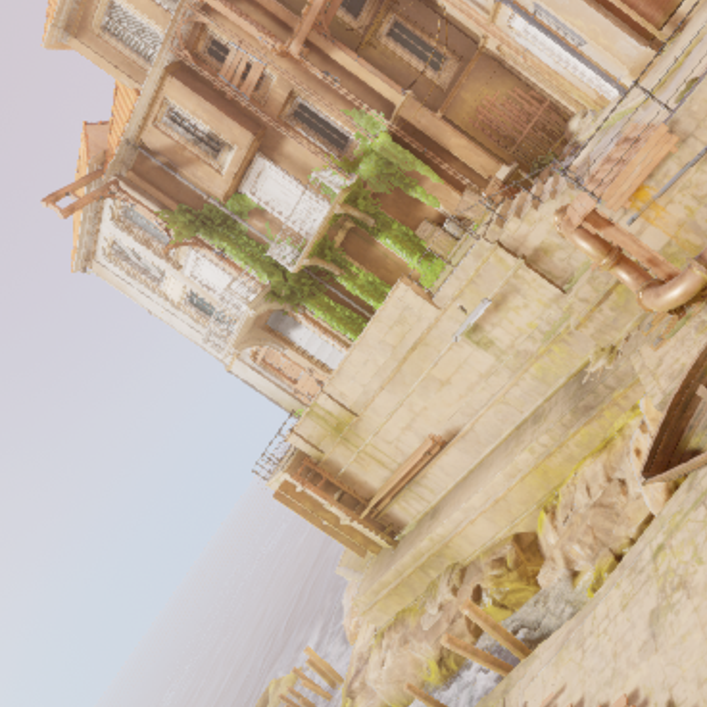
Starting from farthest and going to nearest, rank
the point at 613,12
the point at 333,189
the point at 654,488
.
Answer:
1. the point at 333,189
2. the point at 613,12
3. the point at 654,488

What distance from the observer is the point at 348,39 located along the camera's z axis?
23.1 m

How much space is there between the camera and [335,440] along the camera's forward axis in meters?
22.3

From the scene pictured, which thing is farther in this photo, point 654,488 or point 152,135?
point 152,135

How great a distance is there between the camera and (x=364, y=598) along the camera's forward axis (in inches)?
898

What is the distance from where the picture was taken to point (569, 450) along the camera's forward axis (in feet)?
54.7

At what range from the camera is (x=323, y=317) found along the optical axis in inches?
982

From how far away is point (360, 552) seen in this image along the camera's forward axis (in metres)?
28.1

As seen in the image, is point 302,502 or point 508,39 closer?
point 508,39

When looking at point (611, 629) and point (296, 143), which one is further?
point (296, 143)

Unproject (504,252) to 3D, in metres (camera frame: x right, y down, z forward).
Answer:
(4.15, -2.73, 16.81)

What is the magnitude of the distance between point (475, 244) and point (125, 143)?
49.0 feet

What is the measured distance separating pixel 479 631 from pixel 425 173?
1538cm

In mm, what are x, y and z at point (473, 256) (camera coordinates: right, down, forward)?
(3400, -2697, 17270)

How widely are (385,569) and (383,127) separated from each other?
15.9 metres

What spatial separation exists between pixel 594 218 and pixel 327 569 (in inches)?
1744

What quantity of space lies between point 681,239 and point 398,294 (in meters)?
8.11

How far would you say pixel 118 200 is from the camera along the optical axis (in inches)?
1026

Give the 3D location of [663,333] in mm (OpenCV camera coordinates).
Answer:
(7117, -442, 13879)

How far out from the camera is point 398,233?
2315 centimetres

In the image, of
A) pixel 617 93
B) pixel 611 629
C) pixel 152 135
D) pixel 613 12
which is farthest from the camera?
pixel 152 135

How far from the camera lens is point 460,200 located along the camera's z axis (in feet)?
66.6

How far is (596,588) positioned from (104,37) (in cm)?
2484
